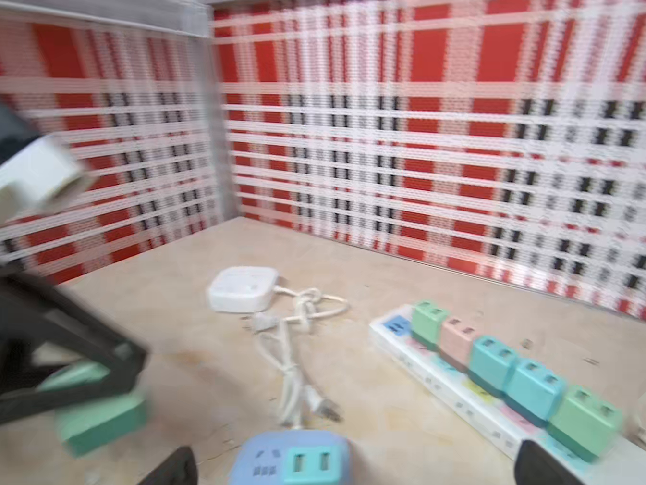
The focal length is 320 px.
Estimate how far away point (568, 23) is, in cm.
44.8
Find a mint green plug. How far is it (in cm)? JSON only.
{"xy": [584, 425], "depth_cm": 26.5}
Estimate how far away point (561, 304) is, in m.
0.54
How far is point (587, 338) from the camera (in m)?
0.47
